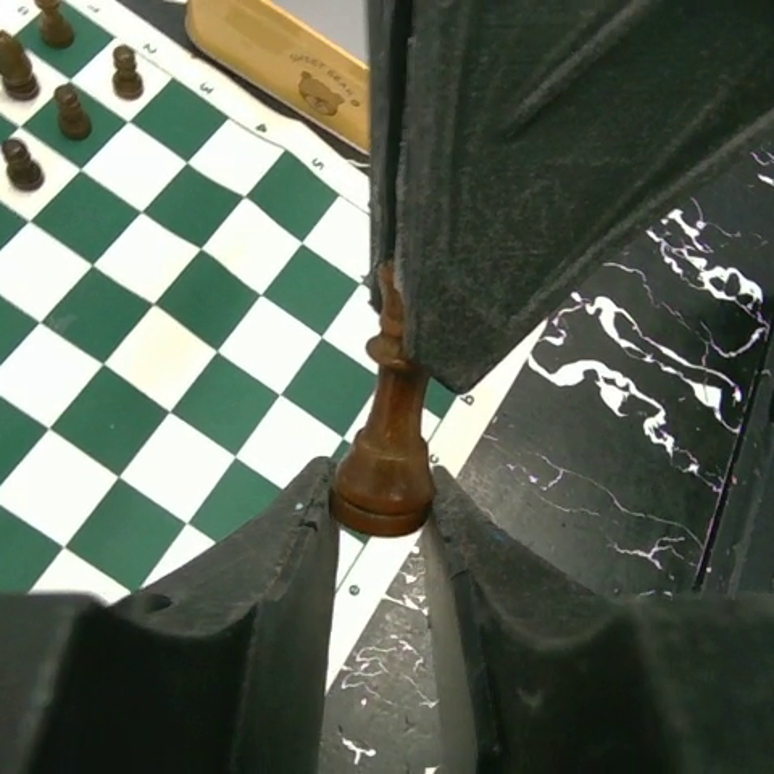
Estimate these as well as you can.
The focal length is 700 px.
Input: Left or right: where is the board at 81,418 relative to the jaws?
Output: left
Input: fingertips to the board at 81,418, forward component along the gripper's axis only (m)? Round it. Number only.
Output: 0.11
